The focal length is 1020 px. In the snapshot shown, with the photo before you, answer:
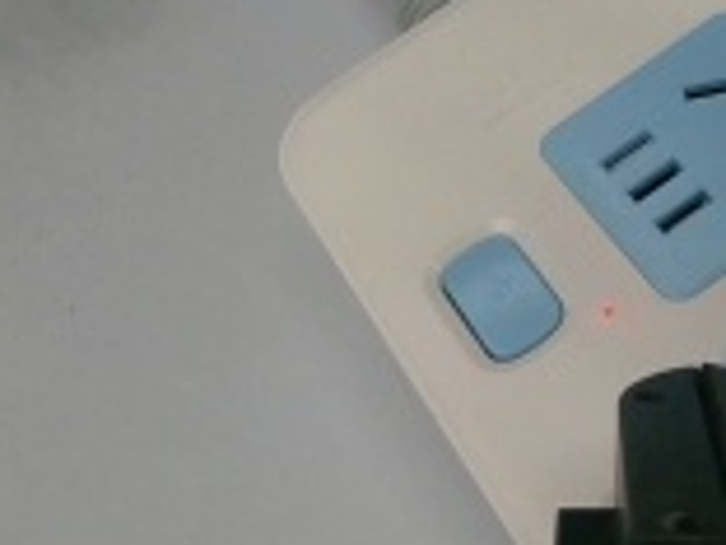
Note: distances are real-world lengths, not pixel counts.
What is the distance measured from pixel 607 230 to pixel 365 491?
0.184 feet

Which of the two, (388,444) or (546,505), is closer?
(546,505)

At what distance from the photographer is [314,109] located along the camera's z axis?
16.0 cm

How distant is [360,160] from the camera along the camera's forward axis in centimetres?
15.1

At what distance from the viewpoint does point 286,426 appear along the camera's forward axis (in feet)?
0.55

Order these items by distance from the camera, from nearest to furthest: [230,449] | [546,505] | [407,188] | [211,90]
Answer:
[546,505]
[407,188]
[230,449]
[211,90]

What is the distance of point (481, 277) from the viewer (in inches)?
5.20

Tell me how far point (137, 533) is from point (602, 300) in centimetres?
8.8

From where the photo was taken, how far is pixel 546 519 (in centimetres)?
11.2

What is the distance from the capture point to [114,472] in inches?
6.96

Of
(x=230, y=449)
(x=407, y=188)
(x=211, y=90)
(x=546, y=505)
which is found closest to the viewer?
(x=546, y=505)

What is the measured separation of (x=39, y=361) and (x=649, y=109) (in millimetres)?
119

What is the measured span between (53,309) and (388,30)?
8.1 centimetres

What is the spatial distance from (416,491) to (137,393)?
5.6cm

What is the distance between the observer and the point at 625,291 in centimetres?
12.2

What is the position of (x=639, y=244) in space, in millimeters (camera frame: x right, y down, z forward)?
(35, -4, 125)

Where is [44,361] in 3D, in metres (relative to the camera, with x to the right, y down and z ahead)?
(-0.055, 0.016, 0.196)

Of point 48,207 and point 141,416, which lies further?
point 48,207

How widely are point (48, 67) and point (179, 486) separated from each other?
10.8cm

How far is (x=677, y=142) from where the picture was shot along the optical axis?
0.13 metres

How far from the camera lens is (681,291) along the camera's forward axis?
11.9 centimetres

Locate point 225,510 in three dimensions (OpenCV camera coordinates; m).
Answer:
(-0.021, 0.037, 0.164)

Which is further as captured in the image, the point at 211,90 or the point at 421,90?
the point at 211,90
